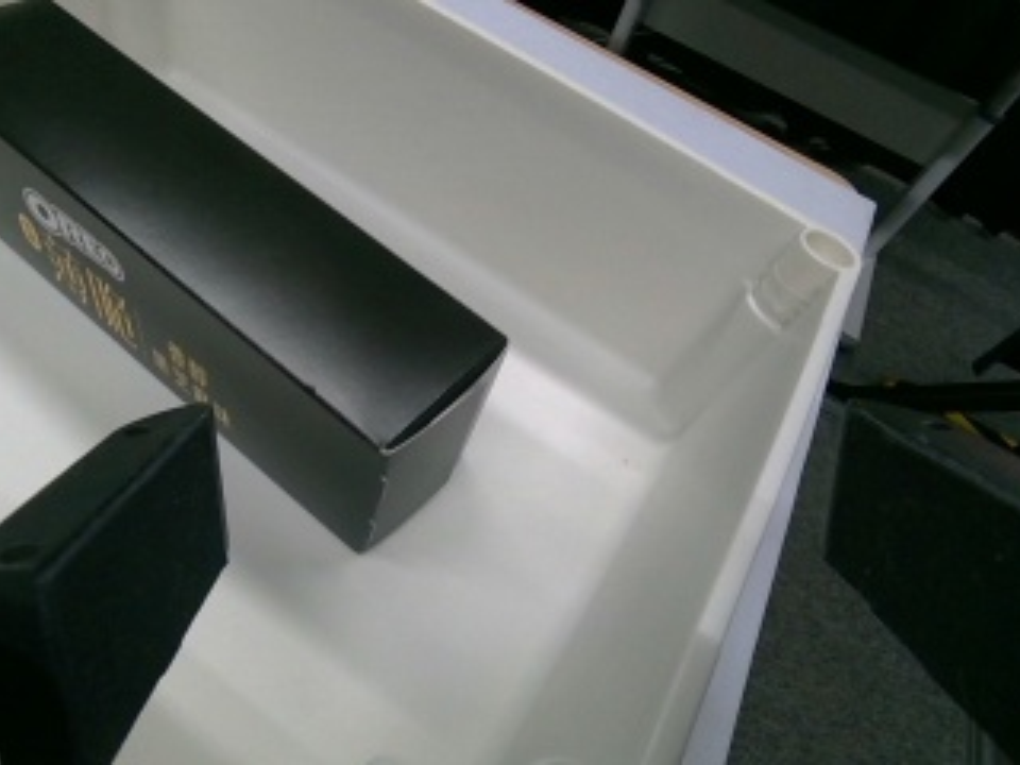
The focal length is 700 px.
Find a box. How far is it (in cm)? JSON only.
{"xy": [205, 272], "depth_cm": 16.2}
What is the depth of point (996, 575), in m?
0.068
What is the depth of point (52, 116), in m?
0.181
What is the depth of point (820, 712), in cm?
93.3
